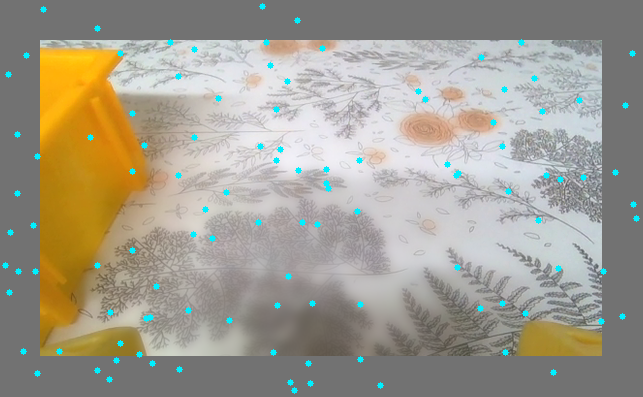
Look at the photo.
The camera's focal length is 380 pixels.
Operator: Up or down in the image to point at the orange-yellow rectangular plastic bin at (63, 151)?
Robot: Up.
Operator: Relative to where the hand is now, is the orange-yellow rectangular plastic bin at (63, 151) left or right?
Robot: Left.
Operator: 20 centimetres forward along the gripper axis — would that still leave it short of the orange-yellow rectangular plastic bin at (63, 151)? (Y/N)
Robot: N.
